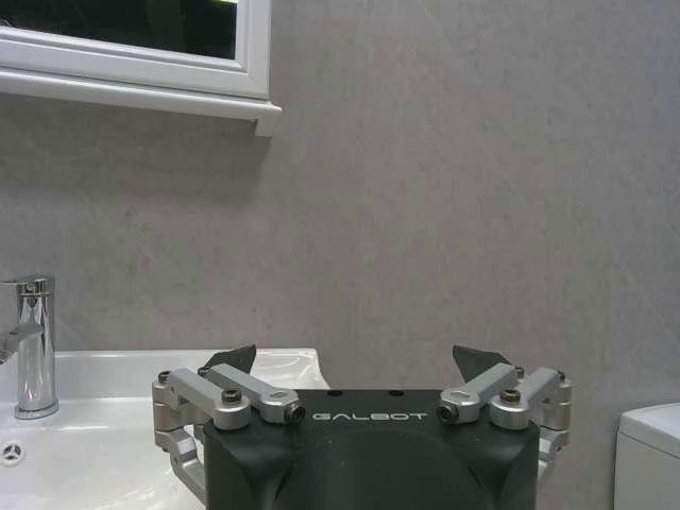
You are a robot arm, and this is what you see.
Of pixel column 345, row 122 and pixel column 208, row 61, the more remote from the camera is pixel column 345, row 122.
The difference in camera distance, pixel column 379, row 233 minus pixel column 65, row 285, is 130 millimeters.
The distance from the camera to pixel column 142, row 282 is 669 millimeters.
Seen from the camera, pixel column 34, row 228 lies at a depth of 629 millimeters.
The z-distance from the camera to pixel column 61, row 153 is 636 millimeters.
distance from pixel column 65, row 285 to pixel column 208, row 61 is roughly 406 millimeters
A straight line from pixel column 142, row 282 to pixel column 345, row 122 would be 443 millimeters long.
